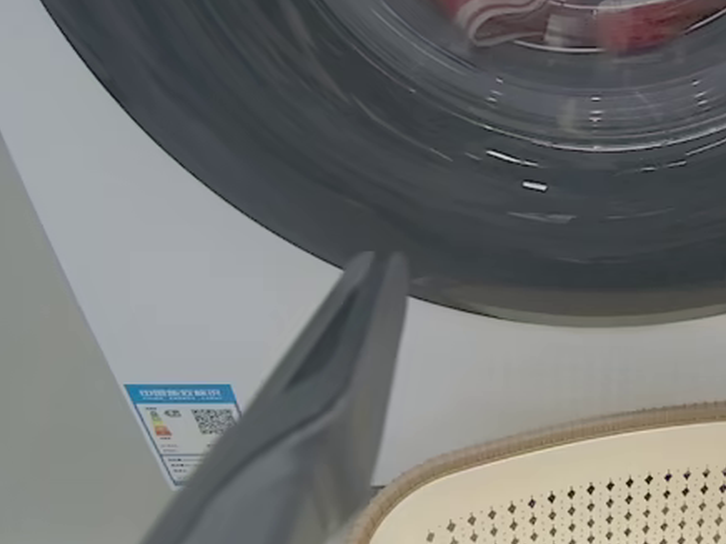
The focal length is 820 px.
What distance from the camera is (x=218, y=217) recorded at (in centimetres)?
42.9

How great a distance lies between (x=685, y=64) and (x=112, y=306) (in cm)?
32.5

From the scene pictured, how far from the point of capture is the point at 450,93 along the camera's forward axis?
14.59 inches

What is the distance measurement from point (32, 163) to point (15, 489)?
0.314 m

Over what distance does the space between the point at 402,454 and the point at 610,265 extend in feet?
0.735

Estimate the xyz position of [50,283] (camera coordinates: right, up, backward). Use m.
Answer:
(-0.268, -0.006, -0.826)

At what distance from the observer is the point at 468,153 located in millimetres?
362

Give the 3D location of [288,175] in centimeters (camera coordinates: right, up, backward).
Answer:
(-3.0, 4.1, -36.5)

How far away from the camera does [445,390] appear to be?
0.493 metres

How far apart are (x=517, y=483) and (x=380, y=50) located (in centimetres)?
24.0

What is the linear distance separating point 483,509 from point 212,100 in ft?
0.835

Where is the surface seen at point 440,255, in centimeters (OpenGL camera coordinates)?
(3.5, 0.6, -37.6)

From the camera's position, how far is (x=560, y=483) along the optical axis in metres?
0.453

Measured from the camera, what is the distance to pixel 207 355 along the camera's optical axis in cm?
50.0

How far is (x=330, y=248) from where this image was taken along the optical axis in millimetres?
385

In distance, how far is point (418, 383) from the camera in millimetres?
491

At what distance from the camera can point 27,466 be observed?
2.217 feet

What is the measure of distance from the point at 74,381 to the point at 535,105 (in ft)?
1.611
